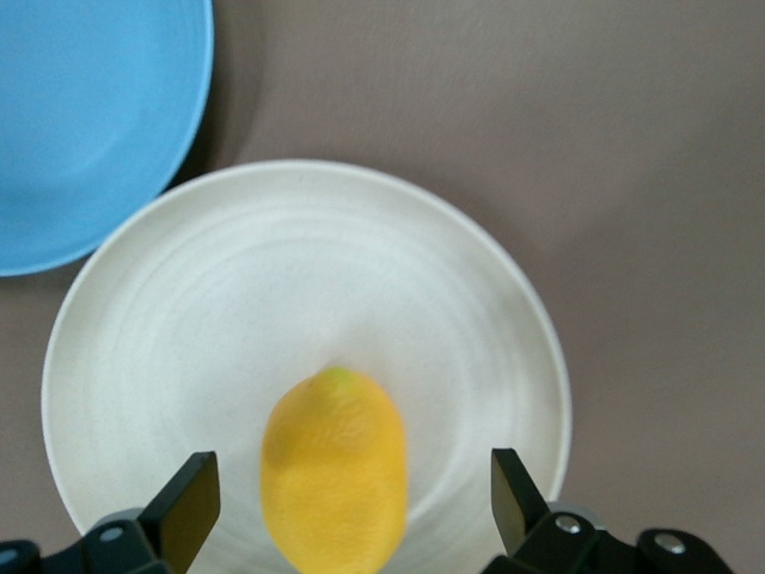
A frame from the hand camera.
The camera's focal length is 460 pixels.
Distance and direction, both horizontal and vertical, from the gripper's aim to the blue plate at (104, 78)?
Options: left by 4.4 in, down by 5.8 in | right by 4.4 in, up by 5.8 in | left by 4.4 in, up by 5.8 in | right by 4.4 in, down by 5.8 in
Answer: left by 4.4 in, up by 5.8 in
Give me the side offset to the lemon at (332, 455), measured from the fingertips.
Answer: Left by 0.4 in
how much further does the gripper need to advance to be level with the blue plate at (104, 78)
Options: 1.3 in | 3.6 in | 2.2 in
Answer: 2.2 in
